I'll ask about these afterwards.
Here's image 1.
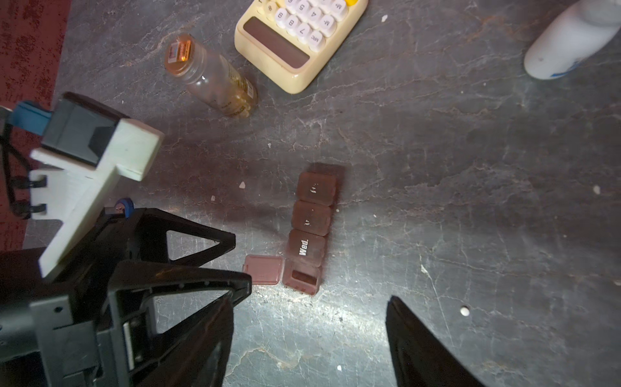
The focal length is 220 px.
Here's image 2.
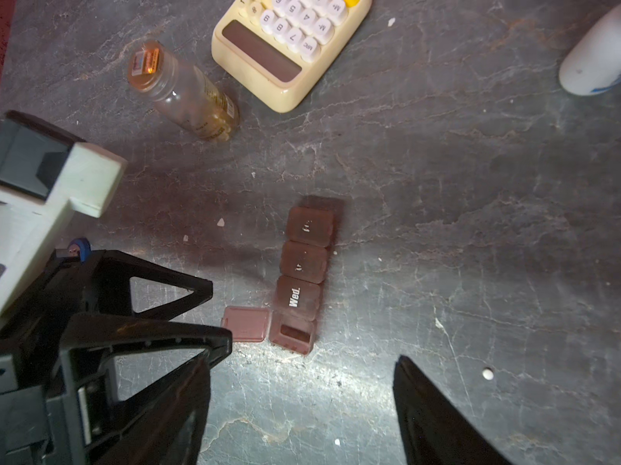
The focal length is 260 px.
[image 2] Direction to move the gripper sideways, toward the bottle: left.
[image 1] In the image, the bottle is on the left.
